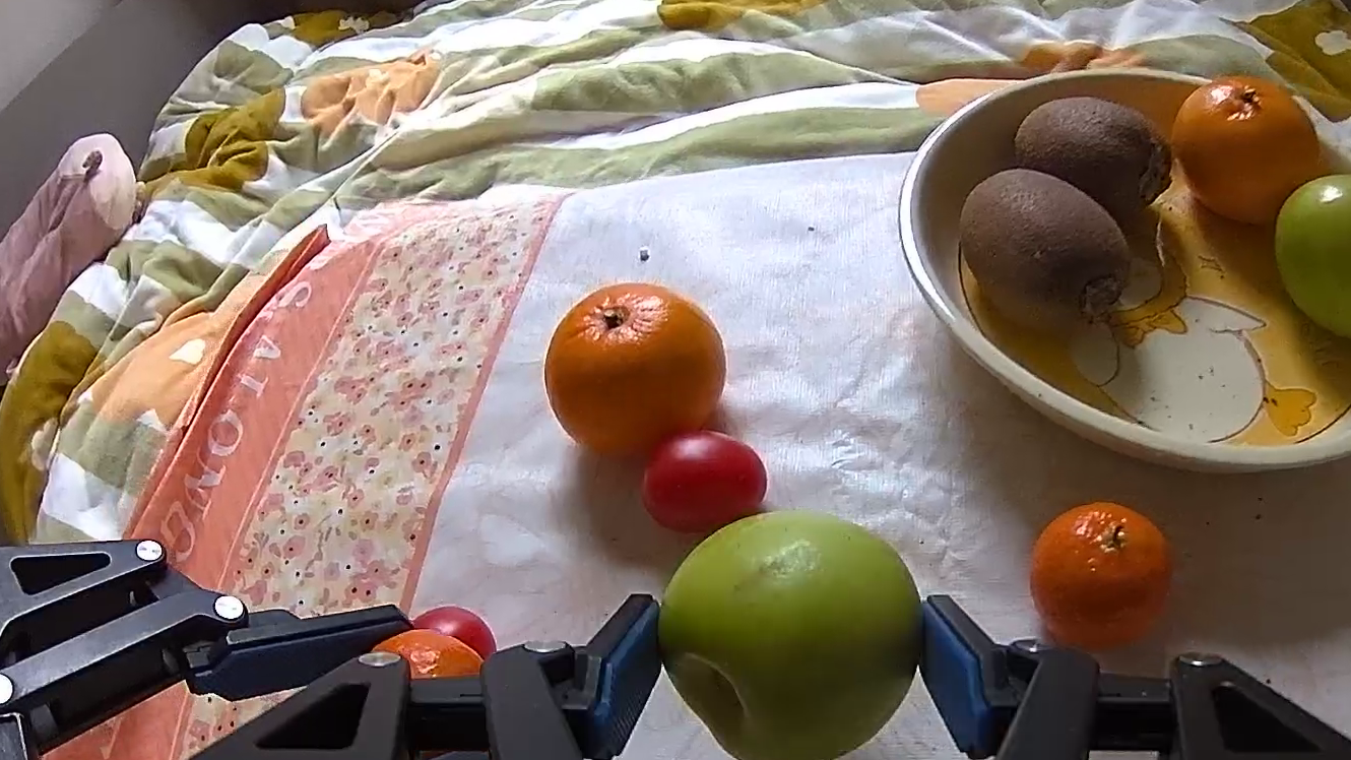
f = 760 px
Should the camera pan right to bring the small green apple @ (x=1348, y=254) to the centre of the shot? yes
If the arm is centered on the large green apple @ (x=789, y=635) and needs to be centered on the small green apple @ (x=1348, y=254), does it move right or left in the camera view? right
Using only one horizontal arrow key, which one, left or right, walks a crosshair from the red tomato @ (x=705, y=481) onto the small mandarin @ (x=1101, y=574)? right
If the photo were rotated a quarter turn counterclockwise, would the small mandarin @ (x=1101, y=574) end up nearer the bottom or top? top
To bring the camera into contact with one of the large green apple @ (x=789, y=635) or the red tomato @ (x=705, y=481), which needs more travel? the red tomato
If the photo were rotated 90 degrees clockwise, which would be further right: the red tomato @ (x=705, y=481) or the large green apple @ (x=789, y=635)? the red tomato
